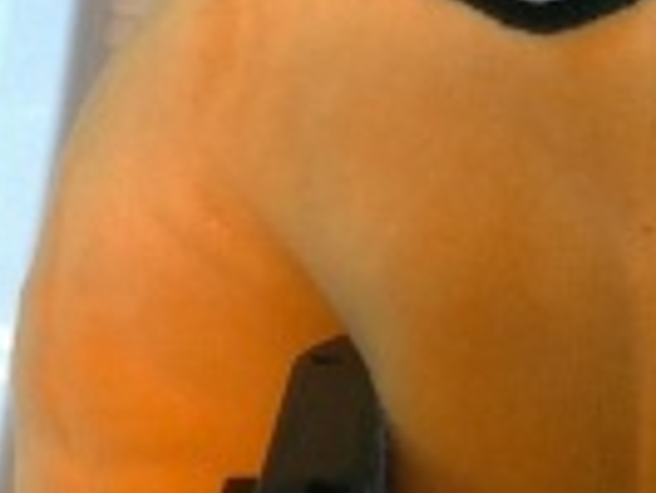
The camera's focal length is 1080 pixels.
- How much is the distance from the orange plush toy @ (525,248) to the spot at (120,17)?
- 19.8 cm
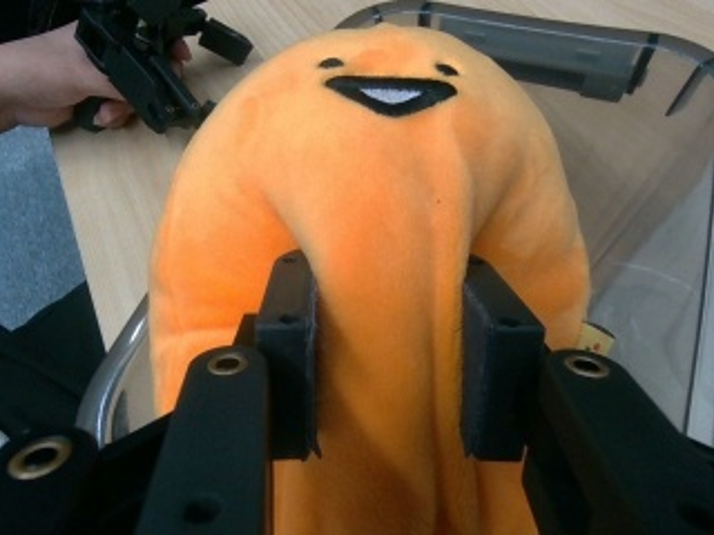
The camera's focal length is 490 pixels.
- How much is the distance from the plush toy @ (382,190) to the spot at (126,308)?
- 26.1 cm
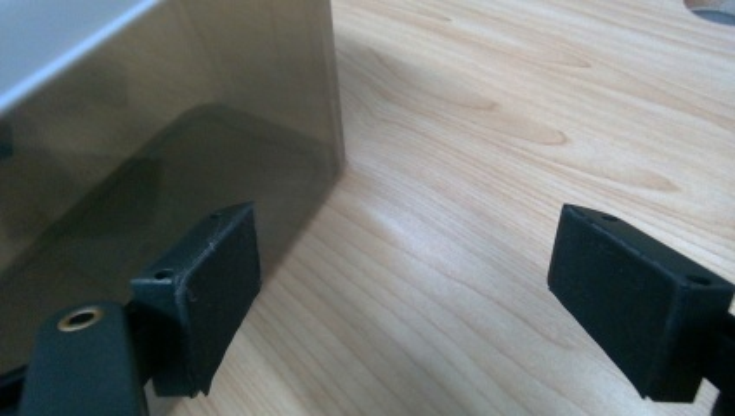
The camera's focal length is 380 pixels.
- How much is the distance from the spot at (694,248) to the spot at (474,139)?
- 10.4 cm
